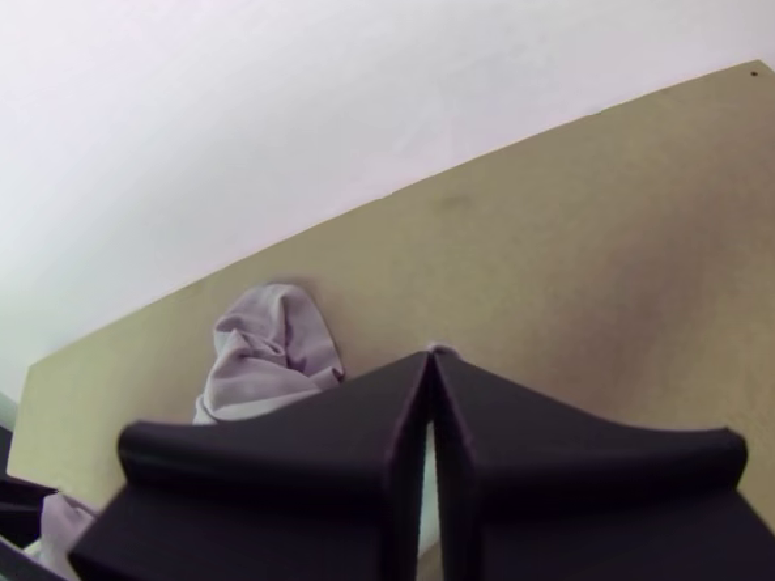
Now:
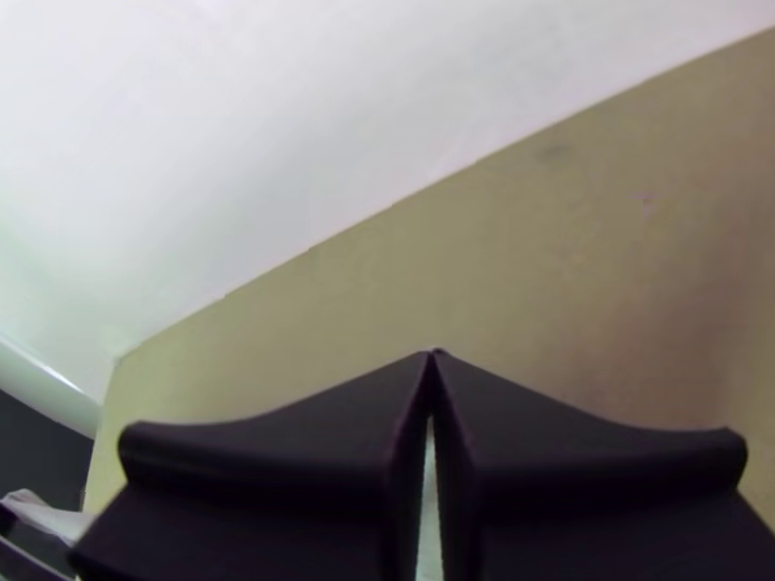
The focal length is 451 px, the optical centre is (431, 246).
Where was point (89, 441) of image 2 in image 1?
[9, 433]
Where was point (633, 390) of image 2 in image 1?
hidden
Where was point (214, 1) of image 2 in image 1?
[94, 12]
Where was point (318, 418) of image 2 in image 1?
on the gripper
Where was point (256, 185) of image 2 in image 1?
[144, 210]
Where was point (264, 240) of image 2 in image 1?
[156, 265]
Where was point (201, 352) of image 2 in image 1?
[98, 376]
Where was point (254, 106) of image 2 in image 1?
[136, 128]
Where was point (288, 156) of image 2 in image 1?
[172, 183]
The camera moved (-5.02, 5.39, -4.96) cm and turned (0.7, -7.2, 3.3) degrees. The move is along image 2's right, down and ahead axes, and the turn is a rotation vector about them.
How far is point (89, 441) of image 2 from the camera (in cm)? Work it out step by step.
Same point in image 1: (9, 433)
Lens distortion: too large to triangulate
Estimated depth ≈ 123.8 cm
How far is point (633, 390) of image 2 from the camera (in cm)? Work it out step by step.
Same point in image 1: hidden, so can't triangulate
Estimated depth ≈ 24.4 cm
